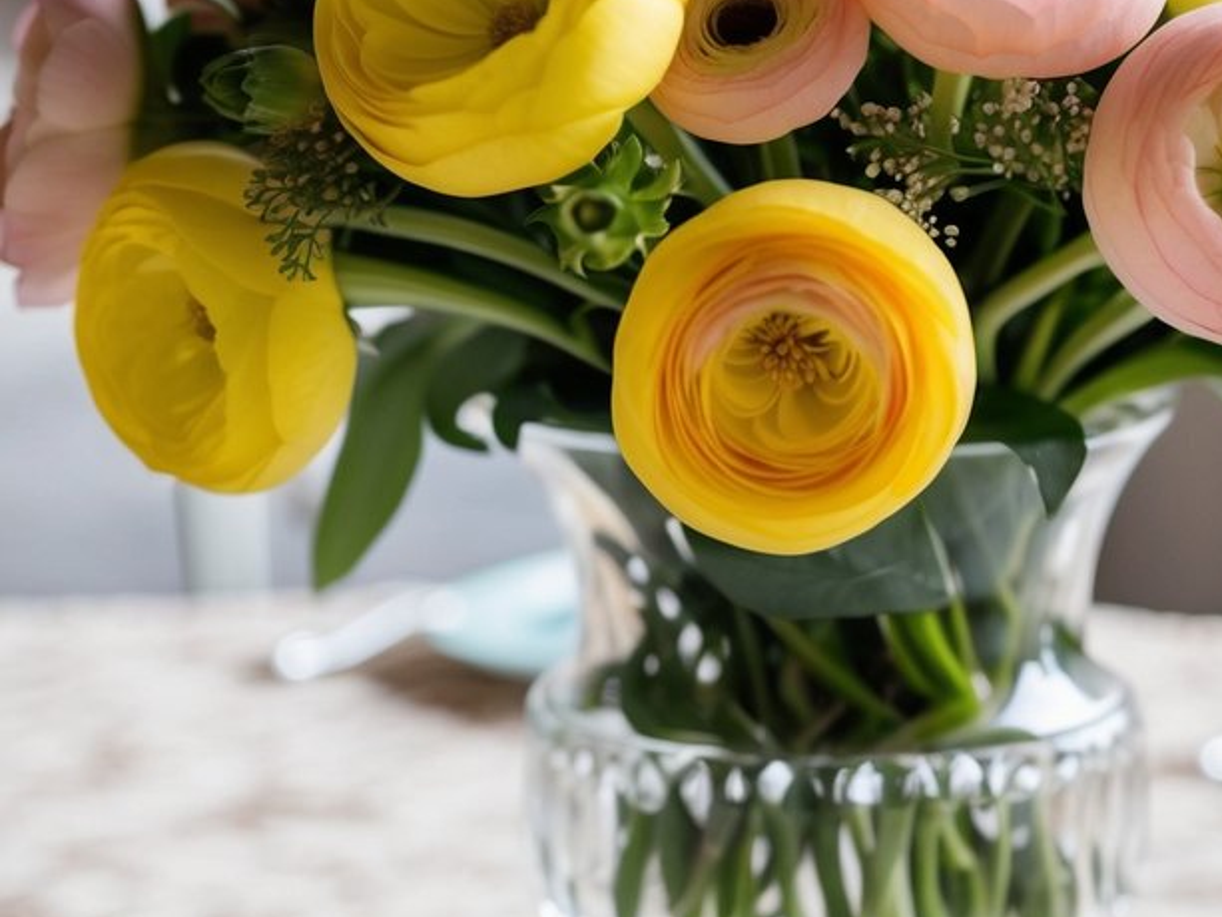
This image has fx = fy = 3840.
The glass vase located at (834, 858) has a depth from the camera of 90.9 centimetres.
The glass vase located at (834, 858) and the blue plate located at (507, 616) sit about 52.3 centimetres from each other.
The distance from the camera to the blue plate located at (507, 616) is 141.8 centimetres.
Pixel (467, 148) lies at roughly 75.8 centimetres from the camera.
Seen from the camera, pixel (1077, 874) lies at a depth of 94.6 centimetres.
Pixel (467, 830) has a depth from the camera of 123.9 centimetres.
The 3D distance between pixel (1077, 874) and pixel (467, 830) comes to 34.3 centimetres.
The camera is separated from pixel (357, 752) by 131.1 centimetres.
